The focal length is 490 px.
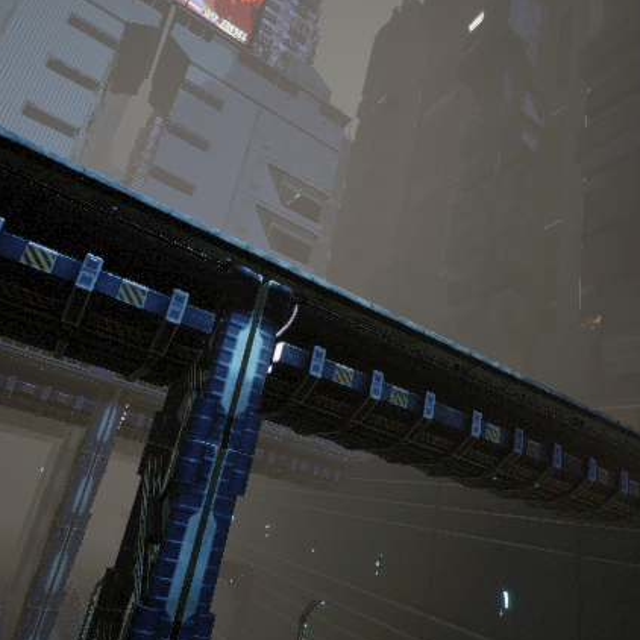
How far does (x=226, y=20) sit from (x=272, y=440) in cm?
5747

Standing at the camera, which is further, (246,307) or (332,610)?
(332,610)

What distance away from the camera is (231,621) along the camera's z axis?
30.6 meters

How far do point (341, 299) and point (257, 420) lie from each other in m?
2.67

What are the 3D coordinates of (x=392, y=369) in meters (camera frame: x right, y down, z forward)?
(1.37, 1.00, 9.51)

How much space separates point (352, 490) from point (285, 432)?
192 inches

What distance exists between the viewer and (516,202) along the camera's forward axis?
41.7 metres

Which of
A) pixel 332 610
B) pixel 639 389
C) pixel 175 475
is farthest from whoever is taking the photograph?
pixel 639 389

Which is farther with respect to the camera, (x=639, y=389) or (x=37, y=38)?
(x=37, y=38)

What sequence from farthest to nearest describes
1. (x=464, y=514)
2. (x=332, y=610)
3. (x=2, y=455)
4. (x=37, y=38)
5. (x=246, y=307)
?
(x=2, y=455), (x=37, y=38), (x=332, y=610), (x=464, y=514), (x=246, y=307)

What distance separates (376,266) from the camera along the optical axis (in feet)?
208

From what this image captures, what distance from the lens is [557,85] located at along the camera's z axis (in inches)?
1886

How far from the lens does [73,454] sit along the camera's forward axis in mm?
31911

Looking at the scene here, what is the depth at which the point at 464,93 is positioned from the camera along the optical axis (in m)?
61.3

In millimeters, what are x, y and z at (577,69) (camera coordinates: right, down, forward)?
(22468, -21883, 46425)

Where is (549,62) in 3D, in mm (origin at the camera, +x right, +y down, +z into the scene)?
(21227, -23730, 49009)

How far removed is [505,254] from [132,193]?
125ft

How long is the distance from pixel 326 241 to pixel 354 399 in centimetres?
5739

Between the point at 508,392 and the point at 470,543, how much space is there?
31.9 feet

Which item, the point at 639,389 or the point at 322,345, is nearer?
the point at 322,345

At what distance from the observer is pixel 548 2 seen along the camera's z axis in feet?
171

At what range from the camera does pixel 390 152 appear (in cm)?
7104

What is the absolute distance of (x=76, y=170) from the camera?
658 centimetres
